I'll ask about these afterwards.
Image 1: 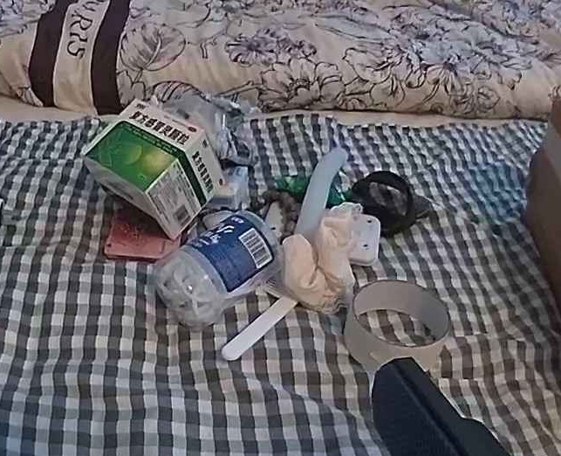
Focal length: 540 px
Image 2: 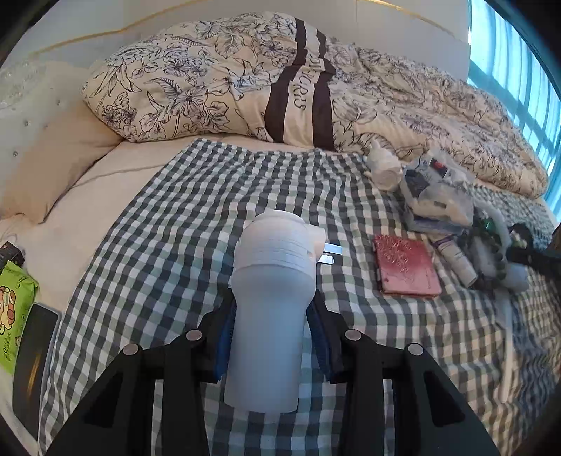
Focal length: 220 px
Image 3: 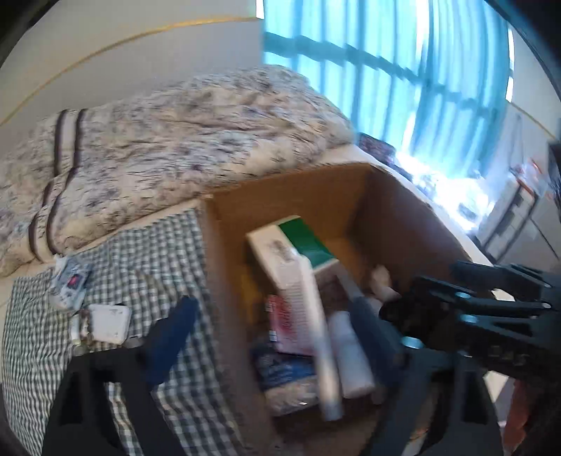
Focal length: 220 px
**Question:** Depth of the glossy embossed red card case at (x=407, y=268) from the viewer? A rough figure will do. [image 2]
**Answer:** Approx. 17 centimetres.

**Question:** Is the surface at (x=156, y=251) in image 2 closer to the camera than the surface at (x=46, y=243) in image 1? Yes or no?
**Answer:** Yes.

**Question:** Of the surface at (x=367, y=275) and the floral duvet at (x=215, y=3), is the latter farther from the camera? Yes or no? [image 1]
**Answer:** Yes.

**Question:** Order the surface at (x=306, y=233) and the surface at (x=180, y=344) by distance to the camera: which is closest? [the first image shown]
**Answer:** The surface at (x=180, y=344).

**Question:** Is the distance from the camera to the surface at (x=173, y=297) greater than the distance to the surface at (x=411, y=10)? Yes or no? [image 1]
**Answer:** No.

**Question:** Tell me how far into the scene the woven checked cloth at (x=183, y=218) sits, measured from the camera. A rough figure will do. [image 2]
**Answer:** Approx. 22 centimetres.

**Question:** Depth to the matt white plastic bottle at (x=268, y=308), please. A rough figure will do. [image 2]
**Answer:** Approx. 9 centimetres.

